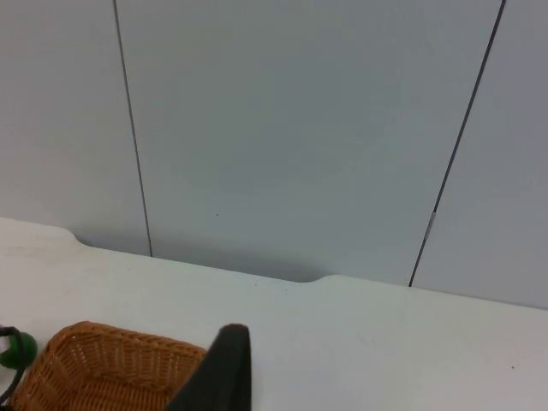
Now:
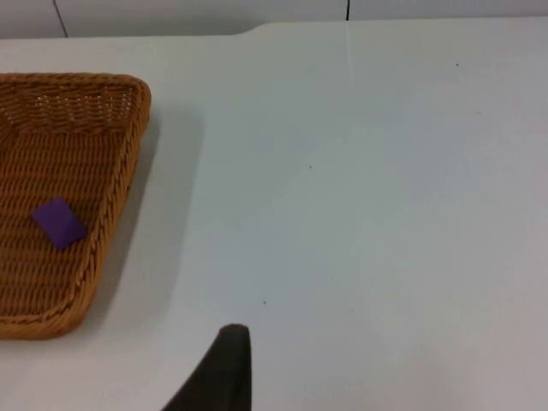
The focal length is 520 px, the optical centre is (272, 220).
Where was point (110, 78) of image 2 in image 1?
[185, 349]
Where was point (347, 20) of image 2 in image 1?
[409, 287]
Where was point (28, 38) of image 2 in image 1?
[116, 245]
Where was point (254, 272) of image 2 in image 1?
out of view
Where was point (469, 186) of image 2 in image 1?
out of view
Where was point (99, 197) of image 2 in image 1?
out of view
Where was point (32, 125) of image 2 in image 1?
[105, 369]
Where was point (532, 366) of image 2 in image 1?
out of view
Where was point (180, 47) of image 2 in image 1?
[250, 288]
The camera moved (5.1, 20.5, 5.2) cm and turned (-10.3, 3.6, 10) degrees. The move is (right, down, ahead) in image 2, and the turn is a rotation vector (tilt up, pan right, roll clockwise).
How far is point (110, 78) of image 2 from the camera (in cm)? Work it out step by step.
Match in image 1: (185, 349)
Lens distortion: small
Without the rotation = (185, 349) rotated by (10.3, -3.6, -10) degrees = (170, 270)
Disparity in y = 270 − 78 = 192 px
Pixels from centre = 270 − 220 = 50 px
Depth = (focal length × move down − pixels from centre × move ahead) / disparity = (520 × 20.5 − 50 × 5.2) / 192 = (10660 − 260) / 192 = 10400 / 192 = 54.2 cm
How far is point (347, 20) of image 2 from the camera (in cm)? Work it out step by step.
Match in image 1: (409, 287)
Lens distortion: small
Without the rotation = (409, 287) rotated by (10.3, -3.6, -10) degrees = (376, 172)
Disparity in y = 172 − 20 = 152 px
Pixels from centre = 172 − 220 = -48 px
Depth = (focal length × move down − pixels from centre × move ahead) / disparity = (520 × 20.5 − (-48) × 5.2) / 152 = (10660 − (-249.6)) / 152 = 10909.6 / 152 = 71.8 cm
